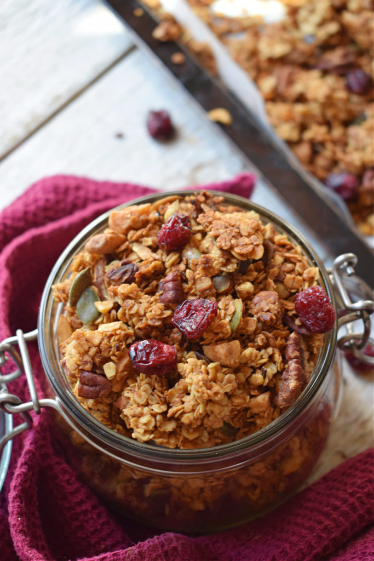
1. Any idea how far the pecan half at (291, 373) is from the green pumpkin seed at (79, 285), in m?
0.075
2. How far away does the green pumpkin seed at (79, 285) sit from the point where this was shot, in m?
0.276
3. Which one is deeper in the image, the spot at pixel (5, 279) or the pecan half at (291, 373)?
spot at pixel (5, 279)
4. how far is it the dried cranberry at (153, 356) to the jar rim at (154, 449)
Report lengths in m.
0.029
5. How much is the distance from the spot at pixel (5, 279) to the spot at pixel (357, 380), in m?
0.148
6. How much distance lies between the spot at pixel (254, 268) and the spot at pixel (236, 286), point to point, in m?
0.009
